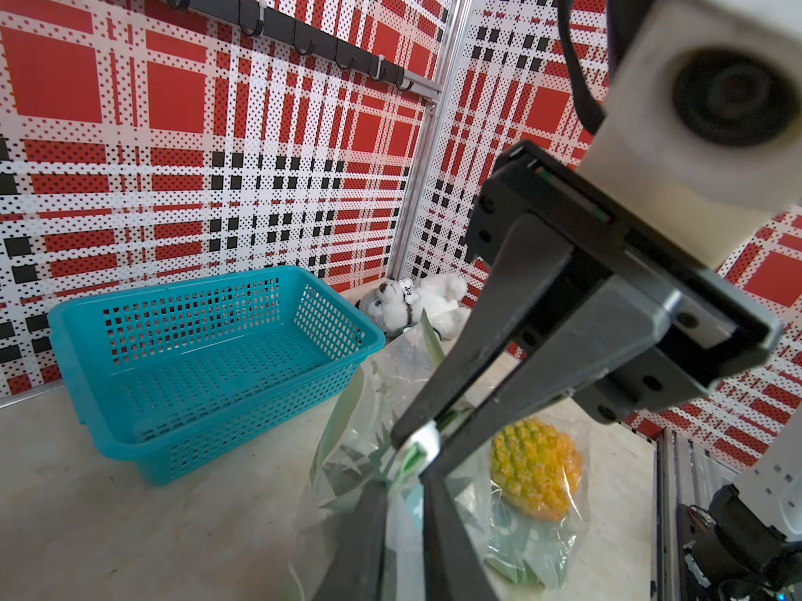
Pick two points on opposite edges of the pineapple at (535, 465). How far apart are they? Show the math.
Physical size ≈ 10.5 cm
Opposite edges: (514, 504), (555, 429)
Size in the image = √((555 − 514)² + (504 − 429)²) = 85 px
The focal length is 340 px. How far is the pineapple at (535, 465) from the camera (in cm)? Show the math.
Distance from the camera = focal length × physical size ÷ size in the image = 340 × 10.5 ÷ 85 = 42.0 cm
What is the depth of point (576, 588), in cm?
41.0
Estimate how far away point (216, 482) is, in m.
0.397
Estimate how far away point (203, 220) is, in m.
0.544
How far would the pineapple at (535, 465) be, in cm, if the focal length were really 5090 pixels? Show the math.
Distance from the camera = focal length × physical size ÷ size in the image = 5090 × 10.5 ÷ 85 = 628.8 cm
